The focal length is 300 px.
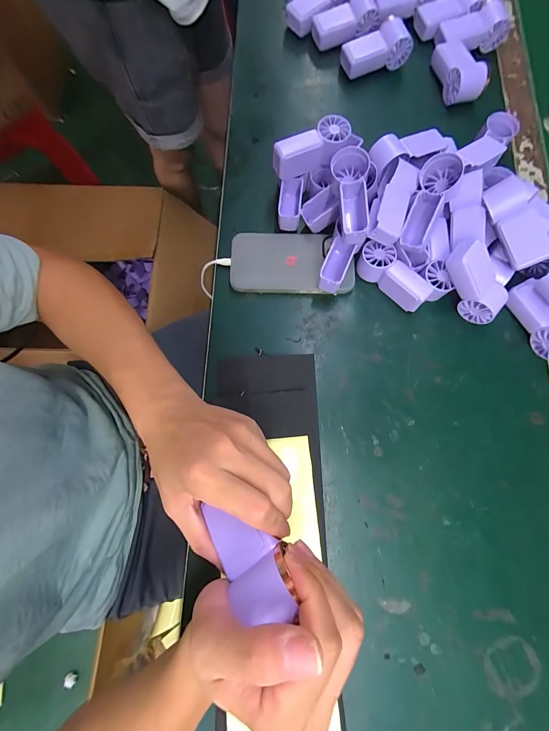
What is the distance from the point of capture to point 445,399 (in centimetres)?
34.7

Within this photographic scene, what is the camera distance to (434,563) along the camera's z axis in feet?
1.010

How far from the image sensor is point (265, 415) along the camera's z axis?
33.3 centimetres

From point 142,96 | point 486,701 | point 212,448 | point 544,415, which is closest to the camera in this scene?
point 212,448

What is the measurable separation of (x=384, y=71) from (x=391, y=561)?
2.192 feet

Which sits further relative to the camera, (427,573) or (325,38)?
(325,38)

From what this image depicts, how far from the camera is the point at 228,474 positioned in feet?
0.617

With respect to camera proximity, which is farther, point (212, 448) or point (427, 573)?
point (427, 573)

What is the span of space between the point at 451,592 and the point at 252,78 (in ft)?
2.241

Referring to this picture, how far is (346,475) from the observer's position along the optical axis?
12.93 inches

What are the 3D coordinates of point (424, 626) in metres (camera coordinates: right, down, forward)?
(0.146, 0.256, 0.297)

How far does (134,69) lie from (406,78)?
16.92 inches

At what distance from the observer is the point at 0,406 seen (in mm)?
275

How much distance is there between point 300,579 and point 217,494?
0.065 meters

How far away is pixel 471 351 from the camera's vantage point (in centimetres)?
36.0

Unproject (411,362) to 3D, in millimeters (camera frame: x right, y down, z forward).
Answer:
(162, -3, 359)

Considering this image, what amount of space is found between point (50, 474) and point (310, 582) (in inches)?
11.47

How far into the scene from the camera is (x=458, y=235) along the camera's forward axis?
342 millimetres

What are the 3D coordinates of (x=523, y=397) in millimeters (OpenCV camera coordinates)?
(283, 37, 344)

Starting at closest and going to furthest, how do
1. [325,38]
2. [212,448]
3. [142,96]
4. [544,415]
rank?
[212,448] < [544,415] < [325,38] < [142,96]

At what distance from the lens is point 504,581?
1.003ft

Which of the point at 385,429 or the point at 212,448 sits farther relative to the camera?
the point at 385,429

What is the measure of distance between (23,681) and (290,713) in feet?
3.909
